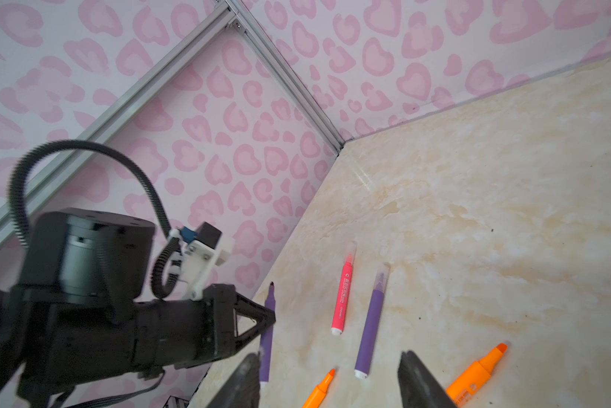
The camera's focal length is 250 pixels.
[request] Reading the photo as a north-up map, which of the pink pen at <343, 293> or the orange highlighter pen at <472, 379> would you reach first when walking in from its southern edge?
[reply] The orange highlighter pen
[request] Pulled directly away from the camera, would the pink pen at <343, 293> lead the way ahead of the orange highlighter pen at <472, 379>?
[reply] Yes
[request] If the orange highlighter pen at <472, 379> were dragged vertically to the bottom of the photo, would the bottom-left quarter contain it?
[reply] No
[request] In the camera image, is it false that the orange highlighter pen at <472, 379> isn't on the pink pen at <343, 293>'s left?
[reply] No
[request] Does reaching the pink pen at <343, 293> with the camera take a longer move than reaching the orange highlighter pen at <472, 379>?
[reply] Yes
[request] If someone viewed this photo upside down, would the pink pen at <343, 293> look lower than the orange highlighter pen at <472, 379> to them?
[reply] Yes
